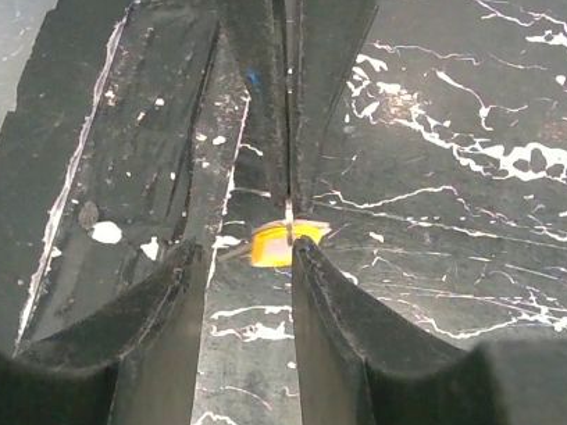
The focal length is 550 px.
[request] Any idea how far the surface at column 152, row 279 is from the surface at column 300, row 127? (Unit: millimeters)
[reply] 63 millimeters
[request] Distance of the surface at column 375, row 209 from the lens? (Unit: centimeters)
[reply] 32.5 centimeters
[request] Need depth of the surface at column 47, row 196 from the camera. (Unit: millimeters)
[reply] 321 millimeters
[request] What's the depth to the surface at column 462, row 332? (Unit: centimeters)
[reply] 30.6 centimeters
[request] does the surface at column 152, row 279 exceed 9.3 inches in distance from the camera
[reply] No
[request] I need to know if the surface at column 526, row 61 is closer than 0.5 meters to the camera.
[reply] Yes
